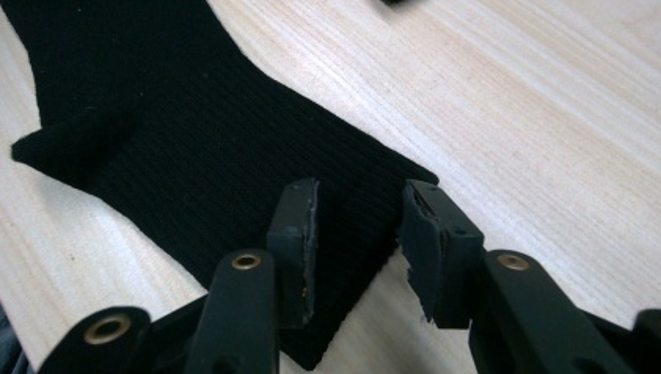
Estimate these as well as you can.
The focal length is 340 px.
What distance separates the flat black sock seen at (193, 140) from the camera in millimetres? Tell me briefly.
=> 113 mm, roughly.
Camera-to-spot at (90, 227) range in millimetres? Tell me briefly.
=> 121 mm from the camera.
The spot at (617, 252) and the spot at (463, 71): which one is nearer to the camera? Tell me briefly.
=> The spot at (617, 252), I think.
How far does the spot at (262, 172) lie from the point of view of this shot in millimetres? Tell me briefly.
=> Approximately 106 mm.
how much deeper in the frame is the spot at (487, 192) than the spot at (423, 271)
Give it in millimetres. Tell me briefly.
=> By about 39 mm.
